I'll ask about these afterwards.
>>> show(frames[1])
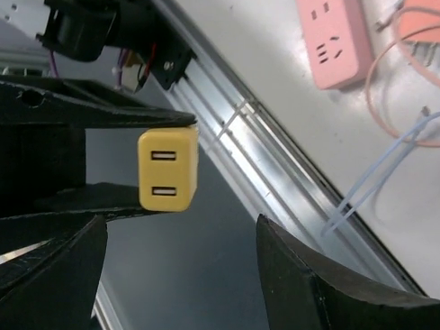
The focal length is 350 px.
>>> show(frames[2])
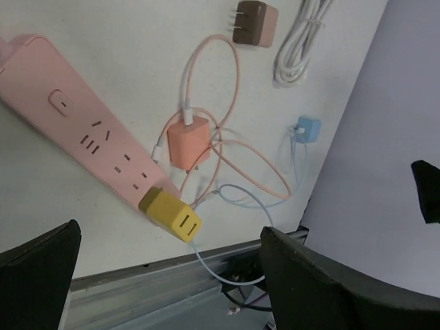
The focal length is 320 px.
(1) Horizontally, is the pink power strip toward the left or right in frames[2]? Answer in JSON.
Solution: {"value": "left"}
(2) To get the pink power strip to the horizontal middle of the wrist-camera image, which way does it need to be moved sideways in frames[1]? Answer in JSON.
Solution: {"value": "left"}
